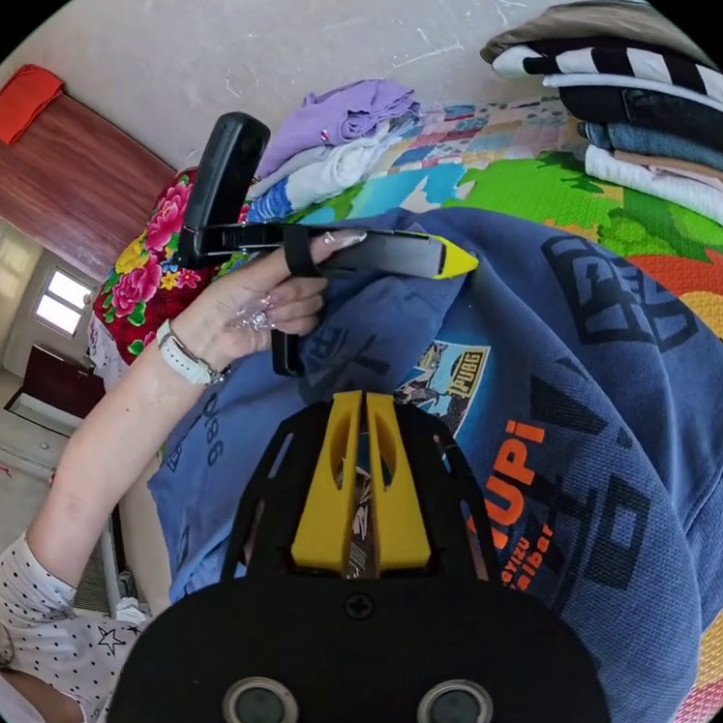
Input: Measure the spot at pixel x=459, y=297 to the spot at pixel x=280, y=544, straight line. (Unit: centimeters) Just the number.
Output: 19.6
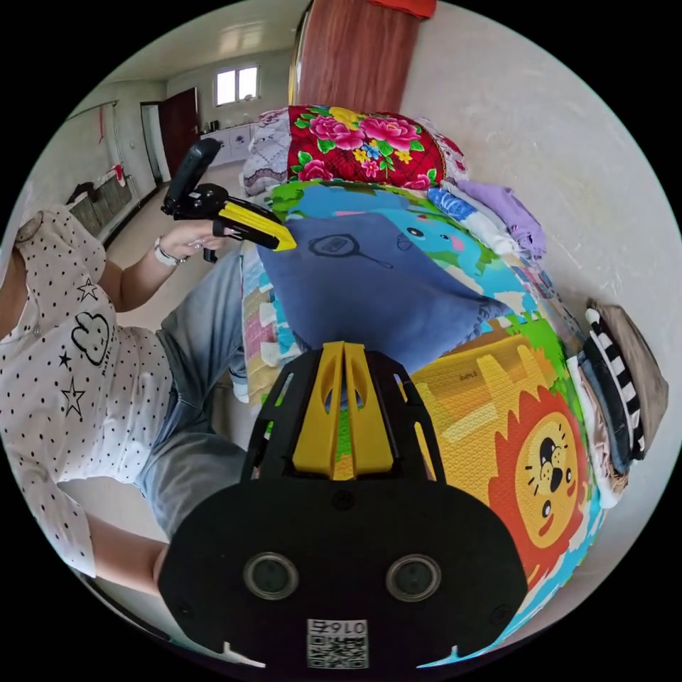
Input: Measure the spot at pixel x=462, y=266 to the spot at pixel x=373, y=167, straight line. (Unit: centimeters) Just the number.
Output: 53.7
